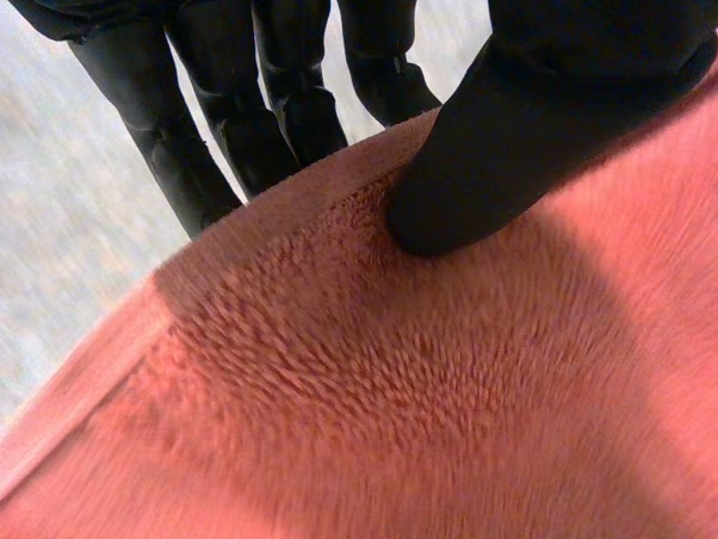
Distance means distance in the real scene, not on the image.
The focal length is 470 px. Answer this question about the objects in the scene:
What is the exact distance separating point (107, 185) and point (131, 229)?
0.205 ft

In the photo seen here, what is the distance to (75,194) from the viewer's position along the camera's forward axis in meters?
0.59

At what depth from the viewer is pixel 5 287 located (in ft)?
1.89

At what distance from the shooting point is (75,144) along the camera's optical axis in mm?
581

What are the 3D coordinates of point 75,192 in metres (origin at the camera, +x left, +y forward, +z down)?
(0.359, 0.588, -0.098)

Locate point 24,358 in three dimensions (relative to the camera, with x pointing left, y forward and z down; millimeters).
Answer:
(429, 592, 114)

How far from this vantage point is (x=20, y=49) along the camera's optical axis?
551 mm

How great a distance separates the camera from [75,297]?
0.60 metres

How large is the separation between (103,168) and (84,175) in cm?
2.4

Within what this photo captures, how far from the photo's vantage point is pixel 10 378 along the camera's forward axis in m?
0.59

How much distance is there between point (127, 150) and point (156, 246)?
0.13m

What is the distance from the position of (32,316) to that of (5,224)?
0.389 feet

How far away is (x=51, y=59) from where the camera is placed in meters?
0.56

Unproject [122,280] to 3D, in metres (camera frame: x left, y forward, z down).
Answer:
(0.315, 0.619, 0.015)

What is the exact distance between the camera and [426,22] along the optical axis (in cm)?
71.2

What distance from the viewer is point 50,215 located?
1.909ft
